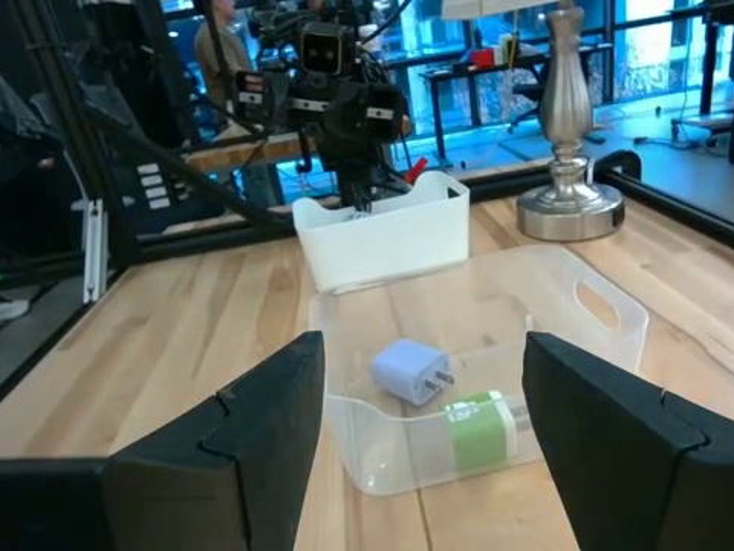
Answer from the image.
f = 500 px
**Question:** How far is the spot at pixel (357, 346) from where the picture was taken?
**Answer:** 17.5 in

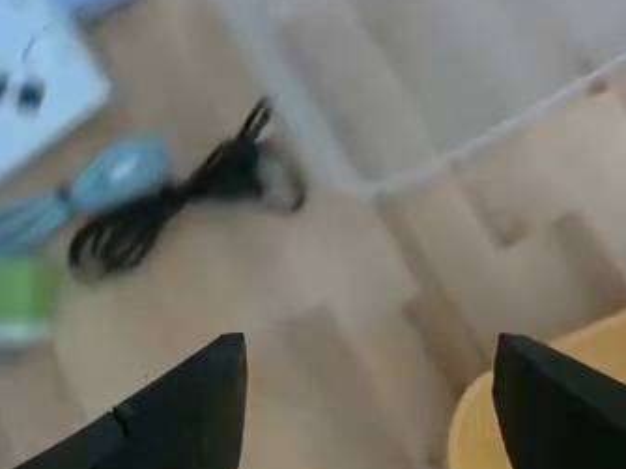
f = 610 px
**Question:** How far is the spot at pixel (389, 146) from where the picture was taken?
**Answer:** 12.1 in

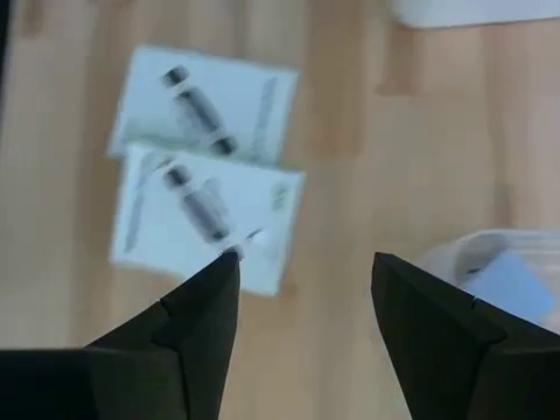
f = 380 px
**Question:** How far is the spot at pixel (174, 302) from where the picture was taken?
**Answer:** 2.8 in

